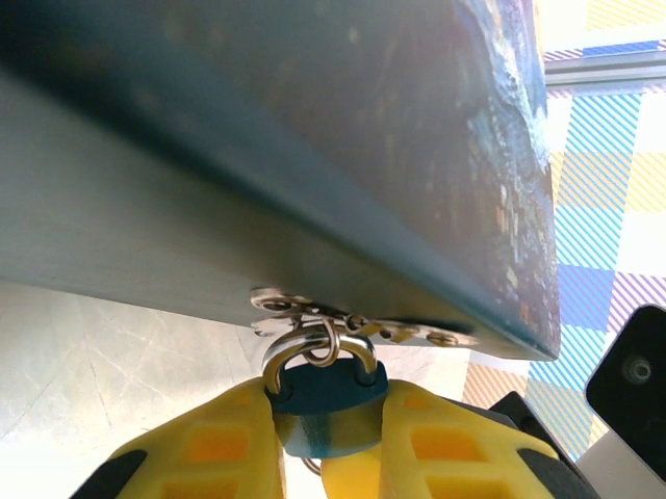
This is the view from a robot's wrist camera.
the small bluish padlock grip opening: 0.9 inches
estimated depth of the small bluish padlock: 3.0 inches
